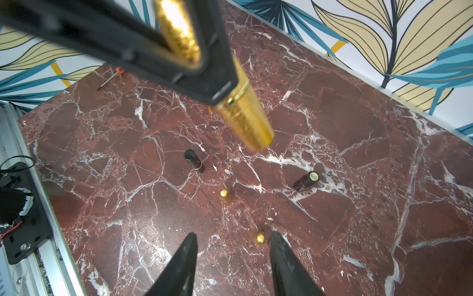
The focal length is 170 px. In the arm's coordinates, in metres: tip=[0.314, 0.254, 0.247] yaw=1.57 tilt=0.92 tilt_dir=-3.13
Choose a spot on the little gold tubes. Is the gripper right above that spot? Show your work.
Little gold tubes: at (223, 193)
Spot straight below the gripper: (235, 236)
Error right in the image ~ -0.018 m
Error up in the image ~ 0.057 m
Image right, in the arm's axes = (cos(yaw), sin(yaw)) = (cos(1.57), sin(1.57)) = (0.001, 1.000)
Image up, in the arm's axes = (-sin(yaw), cos(yaw)) = (-1.000, 0.001)
Move = error right * image right + error up * image up = -0.018 * (0.001, 1.000) + 0.057 * (-1.000, 0.001) = (-0.057, -0.018) m
Target = tip + move = (0.314, 0.254) + (-0.057, -0.018) = (0.257, 0.236) m
Distance to move = sqrt((-0.057)**2 + (-0.018)**2) = 0.060 m
Lined up (within 0.02 m)? 0.060 >= 0.02, so no
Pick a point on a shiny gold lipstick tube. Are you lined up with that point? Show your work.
Shiny gold lipstick tube: at (243, 113)
Spot straight below the gripper: (235, 236)
Error right in the image ~ 0.006 m
Error up in the image ~ 0.050 m
Image right, in the arm's axes = (cos(yaw), sin(yaw)) = (cos(1.57), sin(1.57)) = (0.001, 1.000)
Image up, in the arm's axes = (-sin(yaw), cos(yaw)) = (-1.000, 0.001)
Move = error right * image right + error up * image up = 0.006 * (0.001, 1.000) + 0.050 * (-1.000, 0.001) = (-0.050, 0.006) m
Target = tip + move = (0.314, 0.254) + (-0.050, 0.006) = (0.264, 0.260) m
Distance to move = sqrt((-0.050)**2 + 0.006**2) = 0.050 m
Lined up (within 0.02 m)? 0.050 >= 0.02, so no
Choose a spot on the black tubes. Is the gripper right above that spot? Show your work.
Black tubes: at (193, 160)
Spot straight below the gripper: (235, 236)
Error right in the image ~ -0.072 m
Error up in the image ~ 0.110 m
Image right, in the arm's axes = (cos(yaw), sin(yaw)) = (cos(1.57), sin(1.57)) = (0.001, 1.000)
Image up, in the arm's axes = (-sin(yaw), cos(yaw)) = (-1.000, 0.001)
Move = error right * image right + error up * image up = -0.072 * (0.001, 1.000) + 0.110 * (-1.000, 0.001) = (-0.110, -0.072) m
Target = tip + move = (0.314, 0.254) + (-0.110, -0.072) = (0.204, 0.182) m
Distance to move = sqrt((-0.110)**2 + (-0.072)**2) = 0.131 m
Lined up (within 0.02 m)? 0.131 >= 0.02, so no
